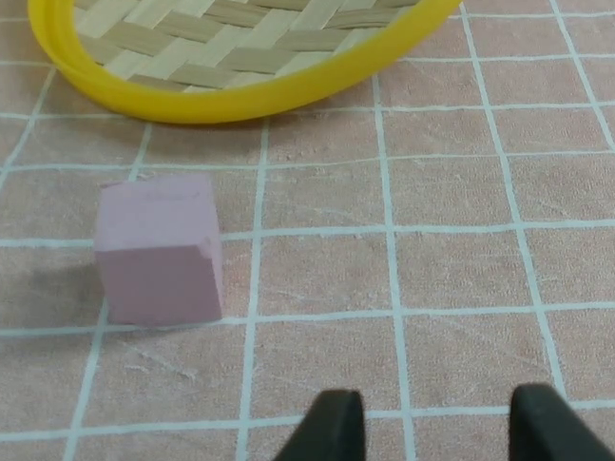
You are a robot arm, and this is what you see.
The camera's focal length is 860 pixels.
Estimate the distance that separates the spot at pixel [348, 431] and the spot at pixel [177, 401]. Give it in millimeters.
169 mm
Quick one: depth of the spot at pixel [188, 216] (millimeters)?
274 mm
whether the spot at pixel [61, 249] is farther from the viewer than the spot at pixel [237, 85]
nope
